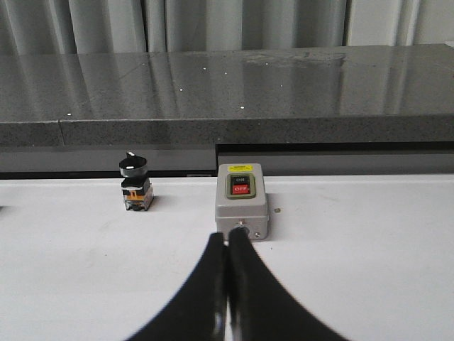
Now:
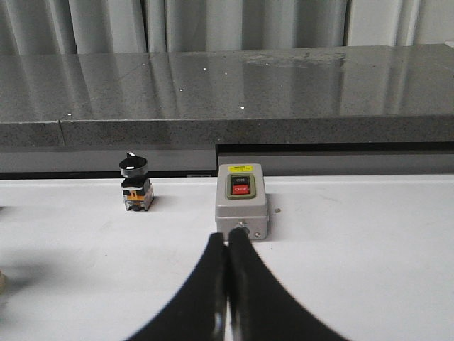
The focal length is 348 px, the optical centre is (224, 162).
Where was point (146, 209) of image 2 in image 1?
[146, 209]
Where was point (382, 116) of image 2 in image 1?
[382, 115]
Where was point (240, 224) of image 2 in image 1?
[240, 224]
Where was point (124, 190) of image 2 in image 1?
[124, 190]
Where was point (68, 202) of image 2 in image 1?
[67, 202]
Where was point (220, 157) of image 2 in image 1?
[220, 157]
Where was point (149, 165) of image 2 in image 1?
[149, 165]
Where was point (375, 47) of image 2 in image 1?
[375, 47]
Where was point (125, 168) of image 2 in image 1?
[125, 168]
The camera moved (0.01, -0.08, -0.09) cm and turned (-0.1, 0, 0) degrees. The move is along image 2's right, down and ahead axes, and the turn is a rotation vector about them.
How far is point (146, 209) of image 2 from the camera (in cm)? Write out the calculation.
Same point in image 1: (146, 209)
Lens distortion: small
Without the rotation = (146, 209) rotated by (0.1, 0, 0) degrees = (146, 208)
Disparity in y = 208 − 209 = -1 px, too small to triangulate
Depth by eye ≈ 46.0 cm
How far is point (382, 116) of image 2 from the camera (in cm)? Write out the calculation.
Same point in image 1: (382, 115)
Lens distortion: small
Without the rotation = (382, 115) rotated by (0.1, 0, 0) degrees = (382, 114)
Disparity in y = 114 − 116 = -2 px, too small to triangulate
Depth by eye ≈ 47.5 cm
